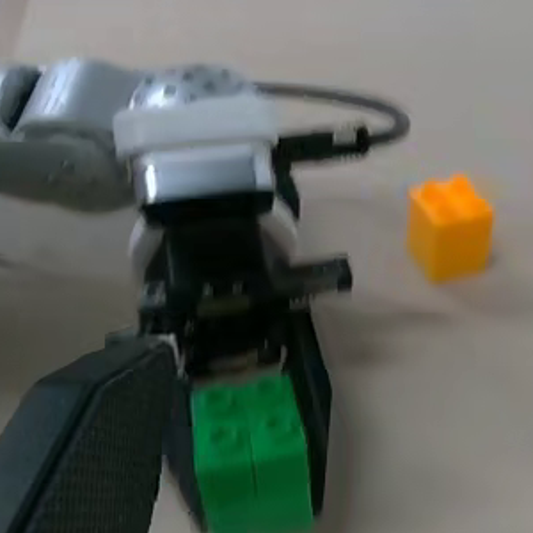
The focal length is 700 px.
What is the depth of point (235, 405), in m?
0.222
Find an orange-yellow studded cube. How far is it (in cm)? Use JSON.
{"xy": [450, 214], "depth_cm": 33.1}
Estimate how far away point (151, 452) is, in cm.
9.0
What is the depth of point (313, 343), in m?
0.260
